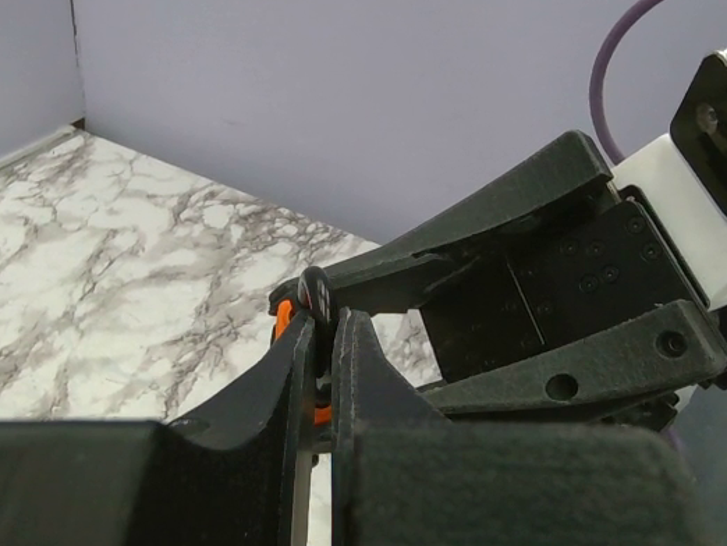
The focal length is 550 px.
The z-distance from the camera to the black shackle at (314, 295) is 16.3 cm.
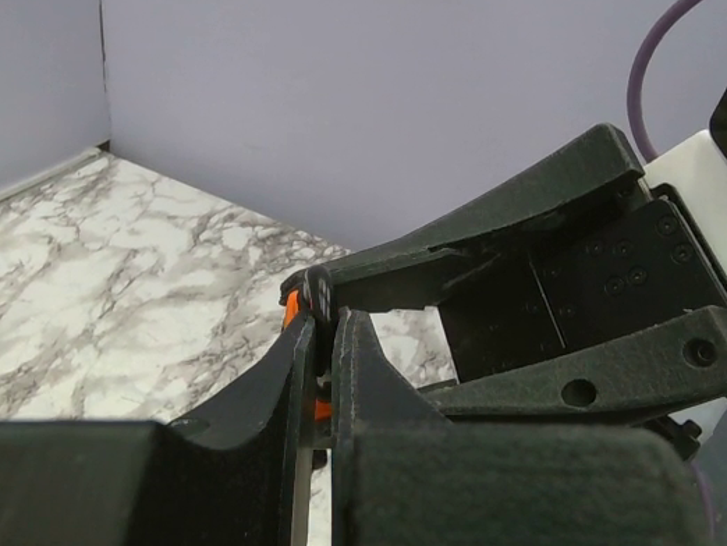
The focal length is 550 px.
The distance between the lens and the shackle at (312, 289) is 14.3 cm.
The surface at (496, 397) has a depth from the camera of 16.0 cm.
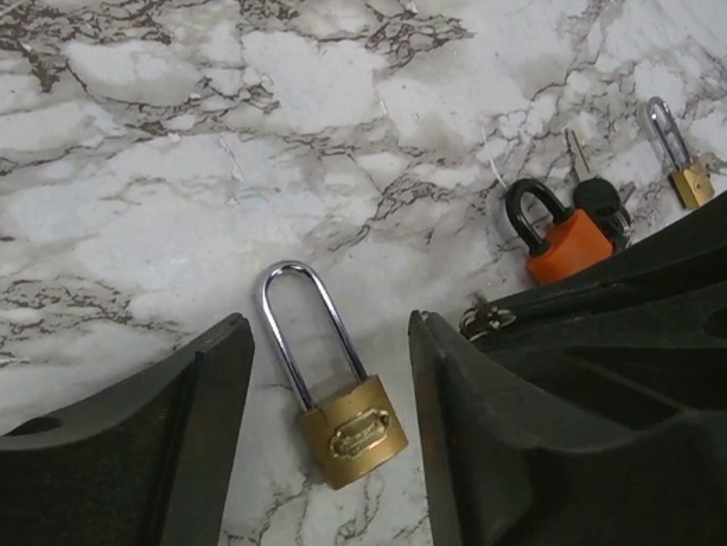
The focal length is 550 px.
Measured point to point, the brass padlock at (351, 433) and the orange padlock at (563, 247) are 12.9 cm apart.
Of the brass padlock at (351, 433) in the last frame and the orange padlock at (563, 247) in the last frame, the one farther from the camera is the orange padlock.
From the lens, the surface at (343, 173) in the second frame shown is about 76.4 cm away.
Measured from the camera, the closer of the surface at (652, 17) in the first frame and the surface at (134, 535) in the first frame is the surface at (134, 535) in the first frame.
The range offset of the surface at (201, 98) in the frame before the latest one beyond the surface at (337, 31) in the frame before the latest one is 11.9 cm.
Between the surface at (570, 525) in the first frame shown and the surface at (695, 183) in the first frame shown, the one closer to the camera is the surface at (570, 525) in the first frame shown.
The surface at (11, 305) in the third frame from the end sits 53.9 cm from the camera.
